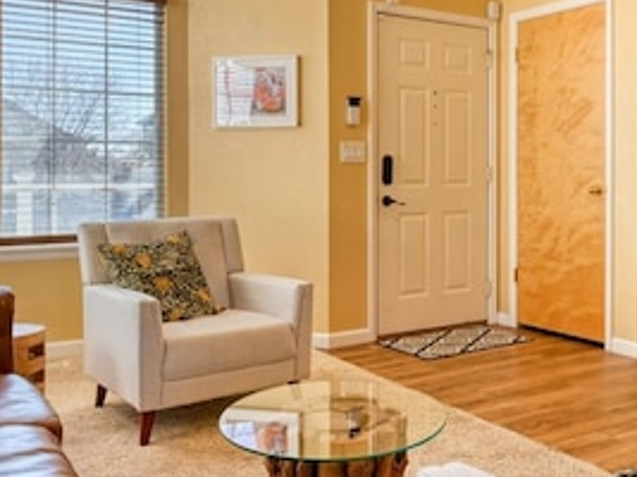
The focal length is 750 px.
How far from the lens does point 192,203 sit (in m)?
4.97

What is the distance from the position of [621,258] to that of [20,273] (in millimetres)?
3492

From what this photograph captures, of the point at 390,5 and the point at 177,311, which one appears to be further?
the point at 390,5

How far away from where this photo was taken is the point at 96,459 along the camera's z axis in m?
3.07

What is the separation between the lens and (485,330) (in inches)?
200

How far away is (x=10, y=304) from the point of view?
2899 mm

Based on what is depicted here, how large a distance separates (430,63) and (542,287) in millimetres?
1690

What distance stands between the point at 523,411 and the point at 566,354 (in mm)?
1146

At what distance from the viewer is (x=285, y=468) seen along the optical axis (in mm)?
2214

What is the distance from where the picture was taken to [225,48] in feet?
15.8

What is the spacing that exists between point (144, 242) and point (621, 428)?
7.63ft

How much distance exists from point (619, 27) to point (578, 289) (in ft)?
5.45

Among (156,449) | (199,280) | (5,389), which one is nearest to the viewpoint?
(5,389)

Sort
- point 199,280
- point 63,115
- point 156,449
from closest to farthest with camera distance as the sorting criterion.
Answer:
1. point 156,449
2. point 199,280
3. point 63,115

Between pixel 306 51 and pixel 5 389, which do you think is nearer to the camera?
pixel 5 389

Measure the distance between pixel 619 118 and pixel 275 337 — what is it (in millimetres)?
2487

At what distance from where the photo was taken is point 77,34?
4593 mm

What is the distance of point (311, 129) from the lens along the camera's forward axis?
15.3 ft

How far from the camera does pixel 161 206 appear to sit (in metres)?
4.92

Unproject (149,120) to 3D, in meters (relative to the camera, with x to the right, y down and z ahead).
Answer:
(-1.06, -0.76, 4.85)

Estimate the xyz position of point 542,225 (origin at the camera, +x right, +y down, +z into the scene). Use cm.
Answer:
(152, -9, 497)

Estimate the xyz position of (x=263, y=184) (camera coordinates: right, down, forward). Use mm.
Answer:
(-338, -355, 4855)

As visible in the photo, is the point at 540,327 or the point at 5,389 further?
the point at 540,327
